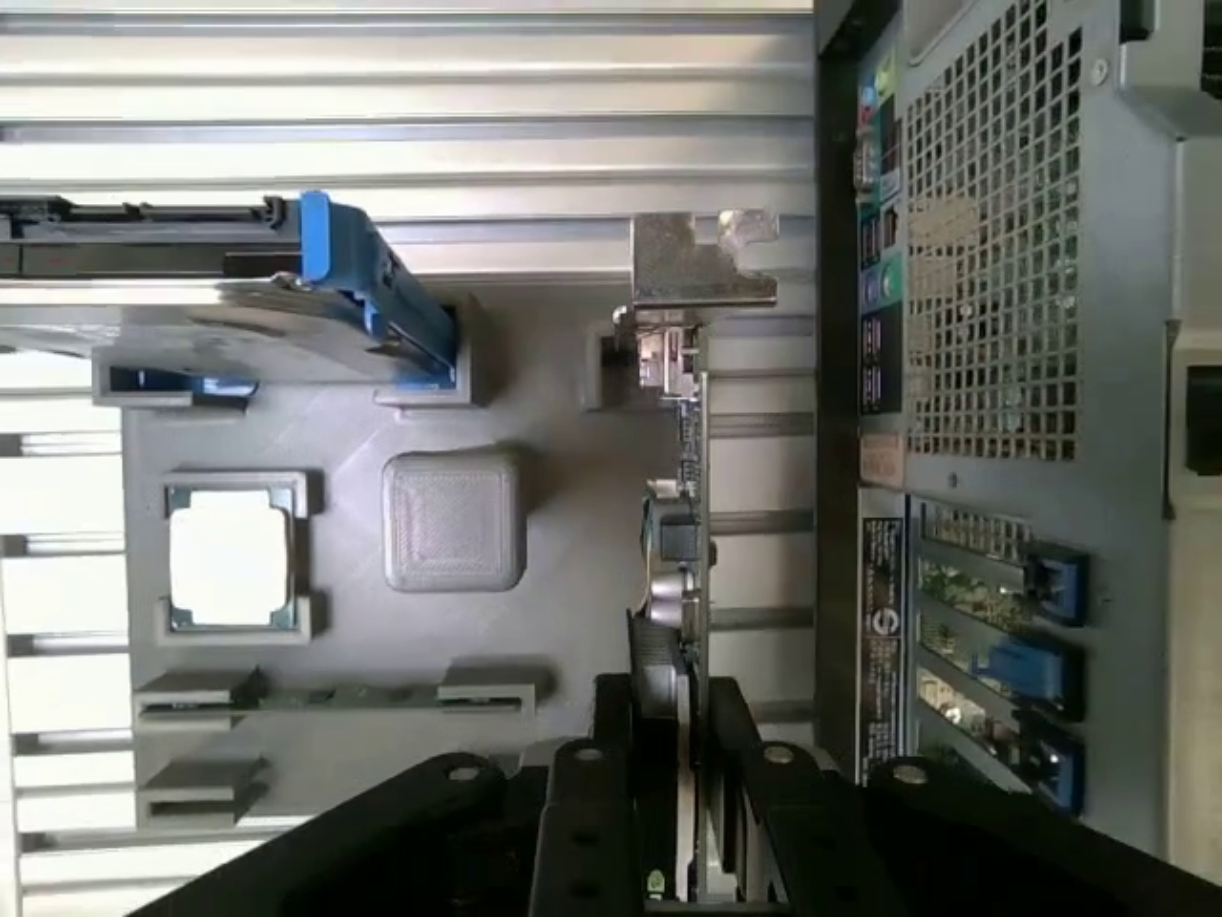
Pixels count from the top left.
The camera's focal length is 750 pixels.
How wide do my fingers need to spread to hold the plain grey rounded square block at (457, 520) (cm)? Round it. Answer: around 3 cm
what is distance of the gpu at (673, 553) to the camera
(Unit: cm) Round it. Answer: around 14 cm
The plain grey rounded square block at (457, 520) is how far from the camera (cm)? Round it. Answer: around 15 cm
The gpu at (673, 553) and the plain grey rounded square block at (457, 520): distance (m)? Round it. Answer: around 0.04 m
